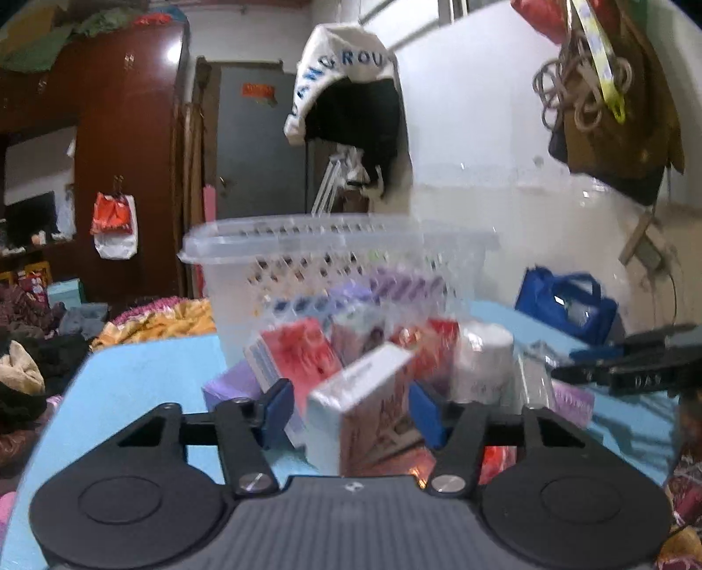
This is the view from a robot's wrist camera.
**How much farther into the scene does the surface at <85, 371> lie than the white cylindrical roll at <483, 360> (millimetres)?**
69

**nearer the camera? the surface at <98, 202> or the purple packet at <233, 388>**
purple packet at <233, 388>

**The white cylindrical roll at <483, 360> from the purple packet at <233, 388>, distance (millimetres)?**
163

